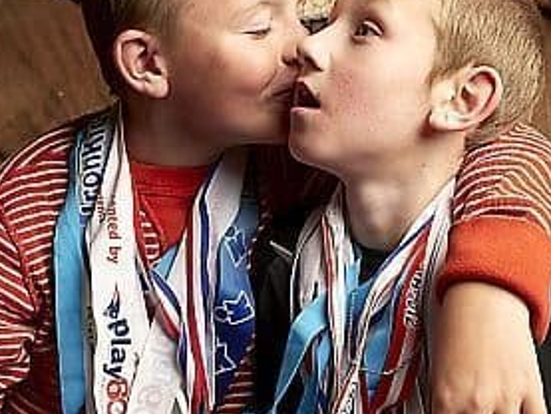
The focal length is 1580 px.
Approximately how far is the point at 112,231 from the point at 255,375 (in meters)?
0.19

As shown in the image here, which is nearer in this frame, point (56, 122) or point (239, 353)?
point (239, 353)

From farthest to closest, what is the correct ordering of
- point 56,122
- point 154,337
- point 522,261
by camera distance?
point 56,122, point 154,337, point 522,261

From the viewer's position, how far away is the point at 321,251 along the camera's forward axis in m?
1.33

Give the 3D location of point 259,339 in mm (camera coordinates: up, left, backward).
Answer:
(-118, 14, -1414)

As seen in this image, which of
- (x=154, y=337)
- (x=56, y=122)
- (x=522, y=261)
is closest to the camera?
(x=522, y=261)

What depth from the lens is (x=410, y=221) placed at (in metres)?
1.30

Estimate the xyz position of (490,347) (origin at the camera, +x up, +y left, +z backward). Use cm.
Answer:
(-10, -15, -113)

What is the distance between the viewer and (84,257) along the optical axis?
1.38m

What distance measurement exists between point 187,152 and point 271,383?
0.72 feet

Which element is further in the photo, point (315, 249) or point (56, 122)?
point (56, 122)

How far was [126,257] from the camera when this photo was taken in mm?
1368

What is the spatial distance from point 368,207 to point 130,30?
26 centimetres

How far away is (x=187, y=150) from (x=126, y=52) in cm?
11

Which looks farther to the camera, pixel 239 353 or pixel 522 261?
pixel 239 353

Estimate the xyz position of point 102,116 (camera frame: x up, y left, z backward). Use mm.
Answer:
(83, 159, -1456)

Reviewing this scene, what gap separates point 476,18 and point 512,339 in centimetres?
28

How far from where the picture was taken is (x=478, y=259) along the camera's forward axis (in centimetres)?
116

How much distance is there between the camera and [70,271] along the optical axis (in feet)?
4.53

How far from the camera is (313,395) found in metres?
1.32

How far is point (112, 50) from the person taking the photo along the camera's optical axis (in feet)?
4.55

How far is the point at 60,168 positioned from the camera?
56.2 inches

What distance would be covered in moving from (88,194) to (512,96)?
0.38 meters
